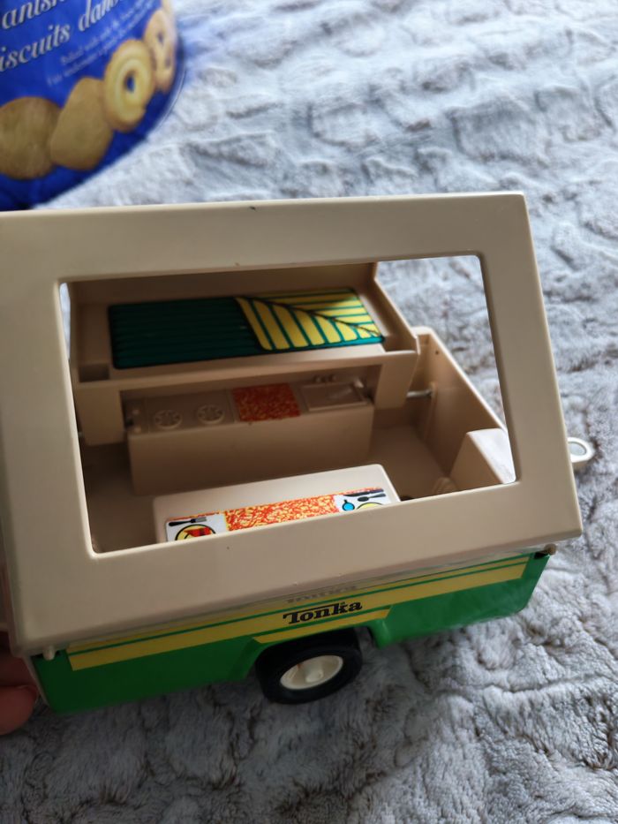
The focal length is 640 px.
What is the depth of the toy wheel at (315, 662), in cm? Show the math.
Opposite edges: (259, 682), (362, 657)
Physical size ≈ 4.8 cm
Apparent size = √((362 - 259)² + (682 - 657)²) = 106 px
Distance = focal length × physical size / apparent size = 640 × 4.8 / 106 = 29.0 cm
